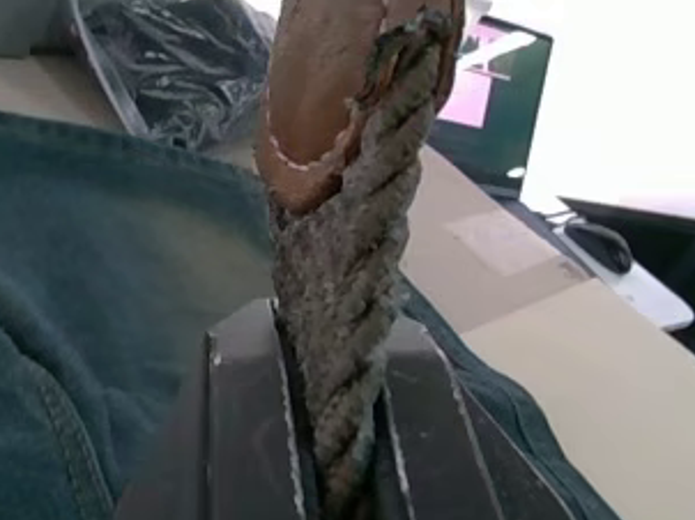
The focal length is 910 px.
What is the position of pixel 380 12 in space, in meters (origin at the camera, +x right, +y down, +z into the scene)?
(0.002, -0.019, 0.071)

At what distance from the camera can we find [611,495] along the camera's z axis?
47.6cm

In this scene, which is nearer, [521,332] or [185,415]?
[185,415]

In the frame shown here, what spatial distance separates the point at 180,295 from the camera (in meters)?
0.403

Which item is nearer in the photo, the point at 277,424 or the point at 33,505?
the point at 277,424

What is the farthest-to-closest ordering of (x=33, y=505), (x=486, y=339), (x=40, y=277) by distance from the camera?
(x=486, y=339), (x=40, y=277), (x=33, y=505)

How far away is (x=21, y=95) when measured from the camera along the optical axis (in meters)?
0.482

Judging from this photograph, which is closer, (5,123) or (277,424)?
(277,424)

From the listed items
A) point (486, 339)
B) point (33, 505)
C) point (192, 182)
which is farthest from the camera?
point (486, 339)

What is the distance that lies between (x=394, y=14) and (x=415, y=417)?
3.0 cm

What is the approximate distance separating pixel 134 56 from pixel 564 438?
310mm

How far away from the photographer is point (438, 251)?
0.624m

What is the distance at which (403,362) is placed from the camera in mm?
74

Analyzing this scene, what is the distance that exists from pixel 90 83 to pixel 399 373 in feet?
1.621

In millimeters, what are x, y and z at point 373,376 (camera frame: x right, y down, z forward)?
(2, 9, 69)

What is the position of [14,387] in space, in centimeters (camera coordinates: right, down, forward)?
(-11.1, 4.3, 29.6)

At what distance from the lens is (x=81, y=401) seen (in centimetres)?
31.1

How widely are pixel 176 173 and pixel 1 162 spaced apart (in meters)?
0.094

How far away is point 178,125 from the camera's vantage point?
493 mm

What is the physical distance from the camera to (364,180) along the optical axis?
6.8cm

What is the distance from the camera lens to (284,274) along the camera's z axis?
0.078m

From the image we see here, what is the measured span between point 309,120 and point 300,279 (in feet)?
0.043
